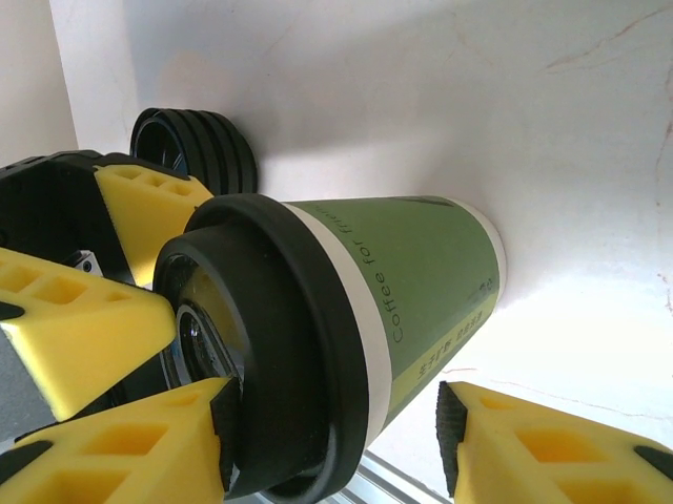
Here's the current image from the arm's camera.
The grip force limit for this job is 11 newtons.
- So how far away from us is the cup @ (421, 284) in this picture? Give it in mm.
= 115
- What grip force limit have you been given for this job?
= The grip force limit is 11 newtons.
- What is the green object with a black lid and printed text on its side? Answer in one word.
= Cup
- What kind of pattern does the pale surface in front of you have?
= It has a marble pattern with thin reddish-brown veins.
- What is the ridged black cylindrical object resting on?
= It is resting on a white marbled surface.
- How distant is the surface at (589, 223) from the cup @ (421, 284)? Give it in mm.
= 78
